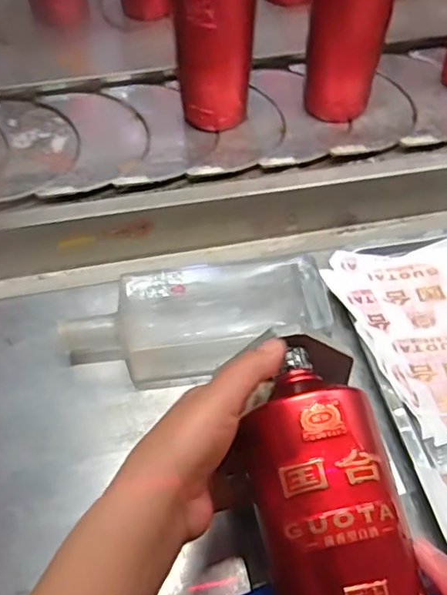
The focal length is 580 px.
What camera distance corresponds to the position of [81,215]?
1.920 feet

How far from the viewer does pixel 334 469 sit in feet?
0.991

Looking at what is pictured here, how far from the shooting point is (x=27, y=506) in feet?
1.428

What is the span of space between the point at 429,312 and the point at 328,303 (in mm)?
99

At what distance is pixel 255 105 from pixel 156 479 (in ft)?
1.776

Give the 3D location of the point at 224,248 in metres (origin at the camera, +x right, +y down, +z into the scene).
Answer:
(0.002, -0.052, 0.641)

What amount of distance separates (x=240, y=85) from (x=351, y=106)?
0.130m

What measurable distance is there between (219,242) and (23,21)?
0.505m

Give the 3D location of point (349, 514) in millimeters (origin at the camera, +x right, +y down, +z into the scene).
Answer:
(65, 113, 289)

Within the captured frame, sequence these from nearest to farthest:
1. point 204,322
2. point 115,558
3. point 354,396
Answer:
point 115,558 → point 354,396 → point 204,322

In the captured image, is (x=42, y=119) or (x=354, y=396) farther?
(x=42, y=119)

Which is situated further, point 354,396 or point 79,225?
point 79,225

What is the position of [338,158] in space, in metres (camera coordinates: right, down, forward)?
(0.127, -0.151, 0.651)

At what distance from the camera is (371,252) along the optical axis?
57.1 cm

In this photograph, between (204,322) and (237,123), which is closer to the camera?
(204,322)

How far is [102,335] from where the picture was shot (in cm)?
49.1

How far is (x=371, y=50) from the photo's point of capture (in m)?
0.642

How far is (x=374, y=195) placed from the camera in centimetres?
63.7

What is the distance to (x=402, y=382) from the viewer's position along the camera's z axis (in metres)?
0.476

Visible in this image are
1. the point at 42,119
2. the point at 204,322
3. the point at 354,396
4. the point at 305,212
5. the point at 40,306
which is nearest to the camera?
the point at 354,396

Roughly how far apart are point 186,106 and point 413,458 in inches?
17.86

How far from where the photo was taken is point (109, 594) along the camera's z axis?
0.827 ft

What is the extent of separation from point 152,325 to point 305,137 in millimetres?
313
